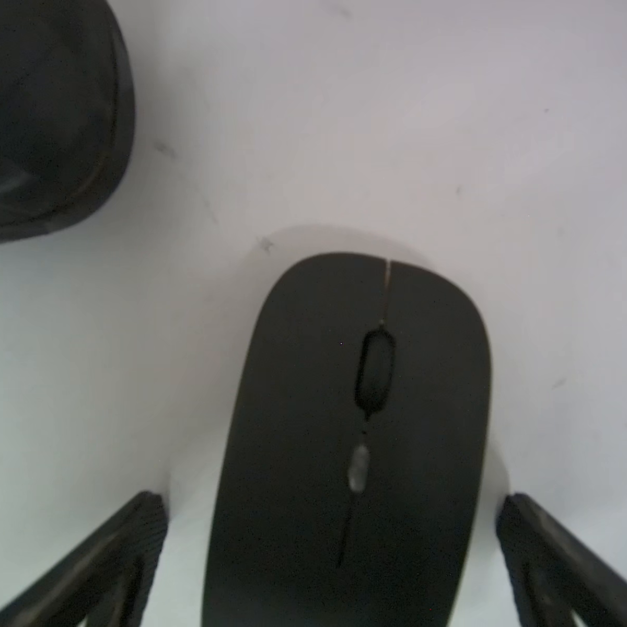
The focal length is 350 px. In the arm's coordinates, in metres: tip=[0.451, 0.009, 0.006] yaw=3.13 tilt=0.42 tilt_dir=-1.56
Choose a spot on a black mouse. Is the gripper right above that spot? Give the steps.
Black mouse: at (350, 479)
Spot straight below the gripper: (327, 512)
Error right in the picture ~ 0.005 m
Error up in the picture ~ 0.017 m
Picture right, in the arm's axes = (cos(yaw), sin(yaw)) = (cos(3.13), sin(3.13)) = (-1.000, 0.012)
Picture up, in the arm's axes = (-sin(yaw), cos(yaw)) = (-0.012, -1.000)
Move = error right * picture right + error up * picture up = 0.005 * (-1.000, 0.012) + 0.017 * (-0.012, -1.000) = (-0.005, -0.017) m
Goal = tip + move = (0.451, 0.009) + (-0.005, -0.017) = (0.446, -0.008) m
Length of the move = sqrt((-0.005)**2 + (-0.017)**2) = 0.018 m
Lined up (within 0.02 m)? 0.018 < 0.02, so yes
